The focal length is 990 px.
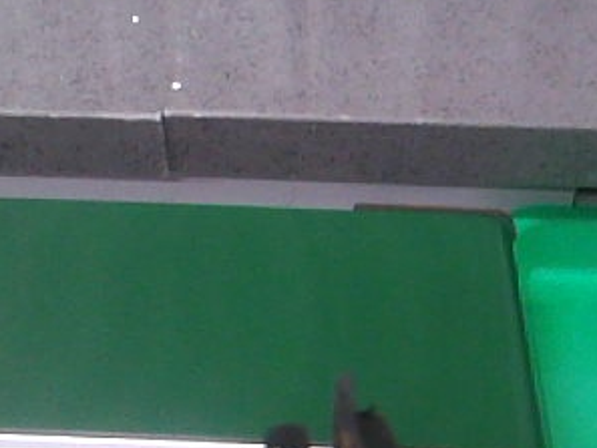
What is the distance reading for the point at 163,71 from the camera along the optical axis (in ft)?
1.833

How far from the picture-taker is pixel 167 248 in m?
0.472

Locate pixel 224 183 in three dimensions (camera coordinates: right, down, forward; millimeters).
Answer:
(-41, -22, 548)

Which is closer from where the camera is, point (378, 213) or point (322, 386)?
point (322, 386)

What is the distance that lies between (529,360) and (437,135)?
14.6 cm

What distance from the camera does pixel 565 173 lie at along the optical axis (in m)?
0.527

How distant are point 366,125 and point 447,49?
93mm

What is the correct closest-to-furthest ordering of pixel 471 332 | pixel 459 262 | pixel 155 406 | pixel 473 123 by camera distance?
pixel 155 406, pixel 471 332, pixel 459 262, pixel 473 123

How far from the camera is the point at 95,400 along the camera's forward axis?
399 millimetres

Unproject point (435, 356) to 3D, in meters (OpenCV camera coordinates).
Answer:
(0.058, 0.056, 0.417)

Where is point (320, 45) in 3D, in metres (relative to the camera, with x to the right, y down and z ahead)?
(0.013, -0.105, 0.582)

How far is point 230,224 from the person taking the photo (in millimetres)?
484

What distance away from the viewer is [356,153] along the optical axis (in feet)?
1.736

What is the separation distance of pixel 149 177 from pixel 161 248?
8.3 centimetres

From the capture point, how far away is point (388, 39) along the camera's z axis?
1.931 feet

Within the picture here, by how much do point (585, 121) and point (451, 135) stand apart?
0.229 ft

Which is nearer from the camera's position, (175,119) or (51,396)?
(51,396)

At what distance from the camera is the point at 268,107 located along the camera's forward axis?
0.527 m

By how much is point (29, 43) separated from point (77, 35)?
0.092 feet

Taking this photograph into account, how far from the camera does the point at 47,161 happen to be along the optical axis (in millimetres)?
541

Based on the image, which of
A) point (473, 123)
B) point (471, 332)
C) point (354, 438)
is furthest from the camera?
point (473, 123)

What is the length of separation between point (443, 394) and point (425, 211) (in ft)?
0.386

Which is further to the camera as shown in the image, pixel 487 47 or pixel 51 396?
pixel 487 47
